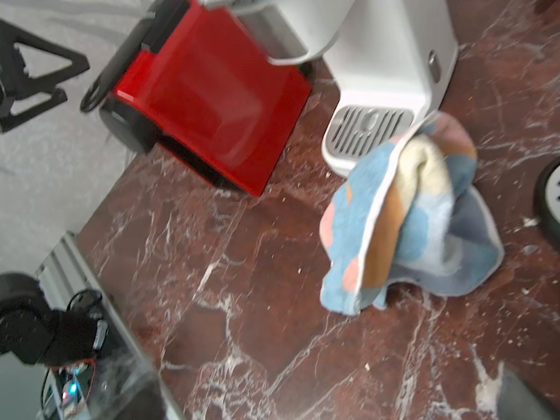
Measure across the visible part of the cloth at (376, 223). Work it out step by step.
True size: about 14.5 cm
Edge pixels: (321, 239), (480, 195)
Apparent size = sqrt((480 - 321)^2 + (239 - 195)^2) = 165 px
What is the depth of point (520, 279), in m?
0.262
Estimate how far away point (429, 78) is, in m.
0.345
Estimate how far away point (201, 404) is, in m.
0.348
